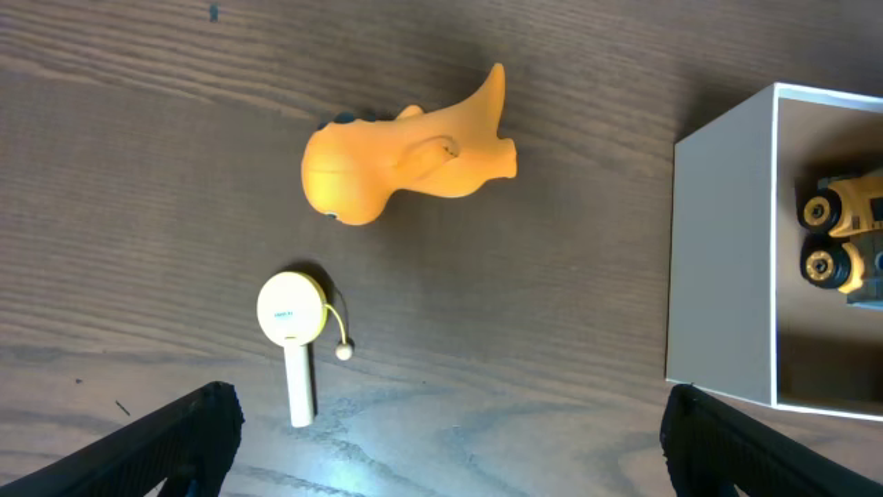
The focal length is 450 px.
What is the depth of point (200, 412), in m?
0.084
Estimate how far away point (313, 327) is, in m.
0.295
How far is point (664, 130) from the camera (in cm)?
36.1
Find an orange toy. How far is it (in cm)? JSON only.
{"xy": [436, 152], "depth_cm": 26.1}
